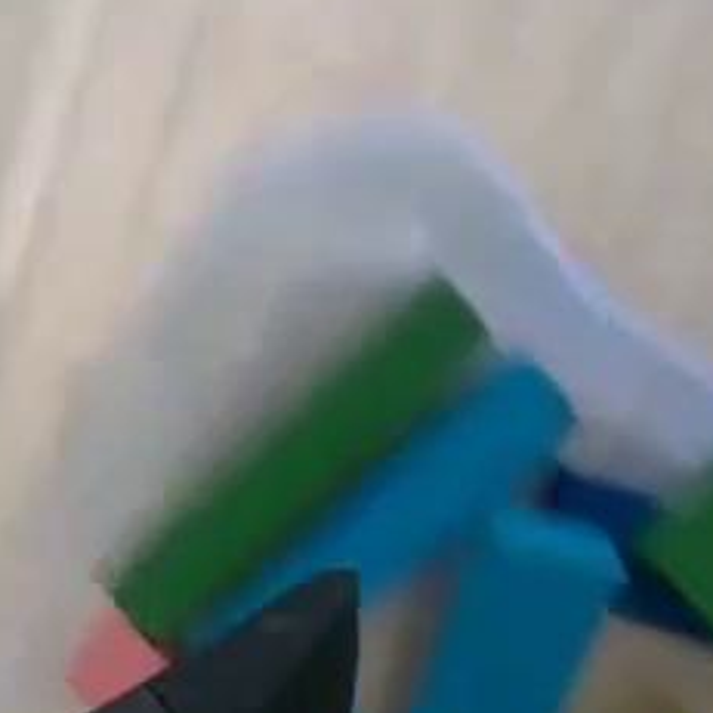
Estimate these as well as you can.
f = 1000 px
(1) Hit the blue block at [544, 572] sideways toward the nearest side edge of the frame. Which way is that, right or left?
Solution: right
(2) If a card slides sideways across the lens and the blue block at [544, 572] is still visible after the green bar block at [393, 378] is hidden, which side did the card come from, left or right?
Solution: left
